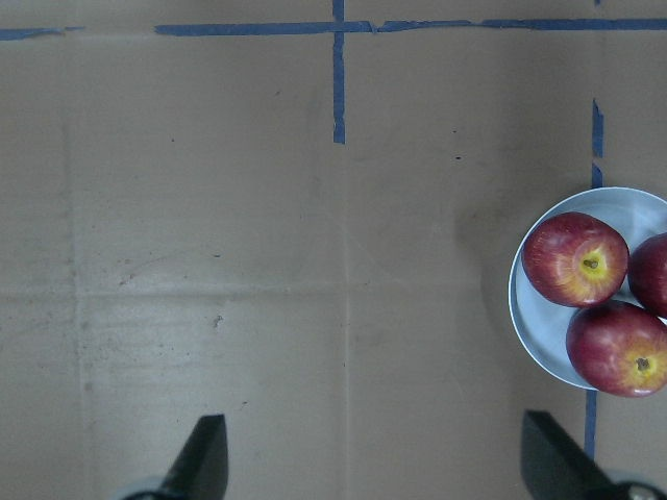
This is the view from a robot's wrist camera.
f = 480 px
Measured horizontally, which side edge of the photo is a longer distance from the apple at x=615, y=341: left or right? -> left
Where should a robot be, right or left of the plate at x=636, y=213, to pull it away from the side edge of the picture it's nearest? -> left
